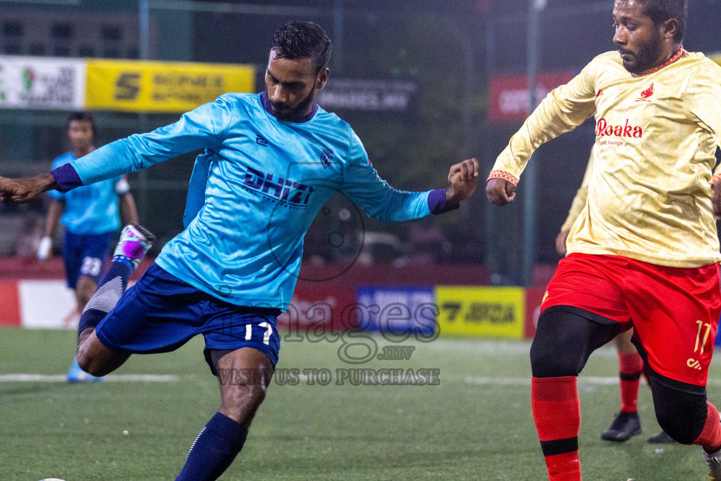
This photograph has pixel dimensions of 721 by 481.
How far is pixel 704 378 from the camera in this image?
16.7 feet

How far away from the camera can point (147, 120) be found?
26828 mm

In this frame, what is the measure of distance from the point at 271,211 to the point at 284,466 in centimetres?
257

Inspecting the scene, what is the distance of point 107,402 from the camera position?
9909mm

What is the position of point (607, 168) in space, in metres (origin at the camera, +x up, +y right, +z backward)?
(0.30, 1.03, -5.19)

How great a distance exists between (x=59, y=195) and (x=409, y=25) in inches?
1214

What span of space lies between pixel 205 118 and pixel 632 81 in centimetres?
177

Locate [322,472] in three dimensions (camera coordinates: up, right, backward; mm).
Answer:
(-1293, -214, -6820)

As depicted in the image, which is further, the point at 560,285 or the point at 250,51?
the point at 250,51

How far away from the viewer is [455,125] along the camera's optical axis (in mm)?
43039

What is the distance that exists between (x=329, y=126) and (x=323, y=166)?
0.57ft

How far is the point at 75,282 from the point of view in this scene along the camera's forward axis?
1161 cm

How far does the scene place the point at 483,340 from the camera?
1902cm

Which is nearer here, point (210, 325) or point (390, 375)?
point (210, 325)

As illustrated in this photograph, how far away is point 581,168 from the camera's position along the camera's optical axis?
3158 centimetres

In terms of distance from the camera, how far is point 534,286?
77.4 feet

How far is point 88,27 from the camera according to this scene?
35.8 m

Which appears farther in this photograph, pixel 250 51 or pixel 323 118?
pixel 250 51

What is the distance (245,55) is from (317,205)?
73.9 ft

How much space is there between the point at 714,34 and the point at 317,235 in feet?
28.3

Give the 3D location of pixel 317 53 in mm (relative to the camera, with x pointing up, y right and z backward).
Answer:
(732, -168, -4839)

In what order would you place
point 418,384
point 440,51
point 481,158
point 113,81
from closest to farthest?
point 418,384, point 113,81, point 481,158, point 440,51

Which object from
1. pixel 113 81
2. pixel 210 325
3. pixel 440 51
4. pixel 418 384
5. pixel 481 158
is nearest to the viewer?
pixel 210 325
